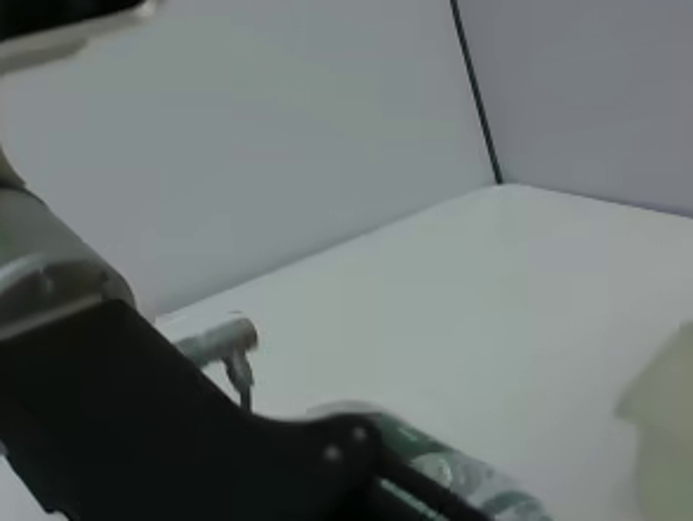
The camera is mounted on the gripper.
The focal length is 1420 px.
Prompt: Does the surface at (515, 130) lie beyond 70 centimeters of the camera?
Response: yes

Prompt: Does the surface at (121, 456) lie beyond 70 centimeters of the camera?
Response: no

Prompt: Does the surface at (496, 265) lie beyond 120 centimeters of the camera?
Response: no

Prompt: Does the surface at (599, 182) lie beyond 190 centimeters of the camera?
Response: no

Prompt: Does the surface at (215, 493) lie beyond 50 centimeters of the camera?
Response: no

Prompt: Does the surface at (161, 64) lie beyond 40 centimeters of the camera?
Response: yes

